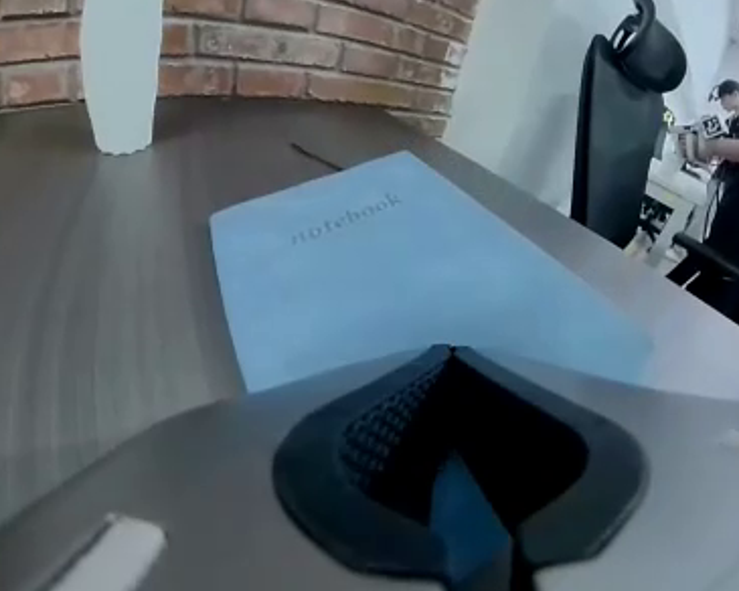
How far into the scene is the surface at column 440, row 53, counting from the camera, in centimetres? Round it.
50

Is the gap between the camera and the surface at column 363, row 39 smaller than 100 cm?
yes

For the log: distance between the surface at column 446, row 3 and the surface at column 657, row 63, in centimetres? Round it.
47

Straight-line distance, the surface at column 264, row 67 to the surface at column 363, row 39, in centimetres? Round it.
18

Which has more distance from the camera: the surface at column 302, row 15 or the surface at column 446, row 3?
surface at column 446, row 3

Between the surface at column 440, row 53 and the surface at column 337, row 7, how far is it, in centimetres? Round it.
25

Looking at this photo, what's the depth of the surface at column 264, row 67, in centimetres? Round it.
40

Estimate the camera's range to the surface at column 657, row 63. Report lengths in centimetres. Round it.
32

